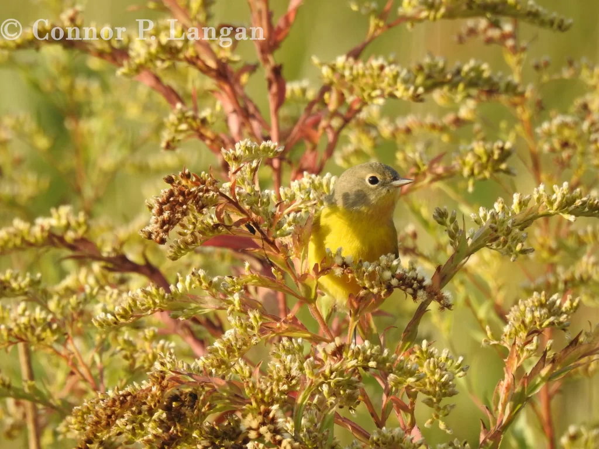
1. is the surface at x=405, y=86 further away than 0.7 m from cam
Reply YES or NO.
NO
